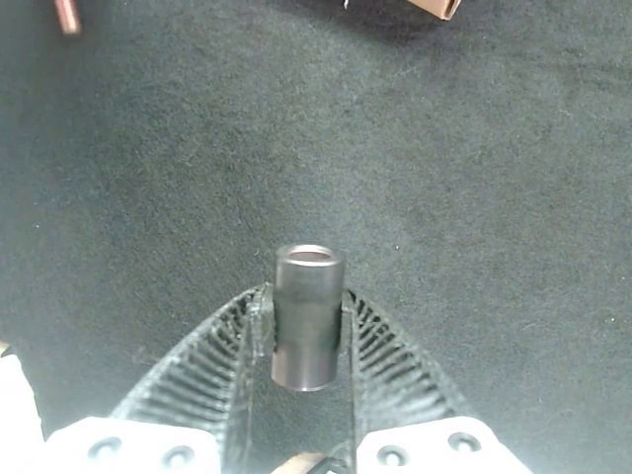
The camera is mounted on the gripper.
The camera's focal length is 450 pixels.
Looking at pixel <400, 439> and pixel <103, 309>, the one further back is pixel <103, 309>.
Measured in 3D, the distance from pixel <560, 140> to pixel <400, 439> is one hundred ninety-two millimetres.
Measured point to point, pixel <121, 389> and pixel <103, 309> are forty-three millimetres apart.
In camera coordinates, pixel <29, 285> has a depth of two hundred forty-four millimetres.
The depth of pixel <560, 140> is two hundred sixteen millimetres.
The camera sees pixel <479, 111> at a depth of two hundred twenty millimetres.
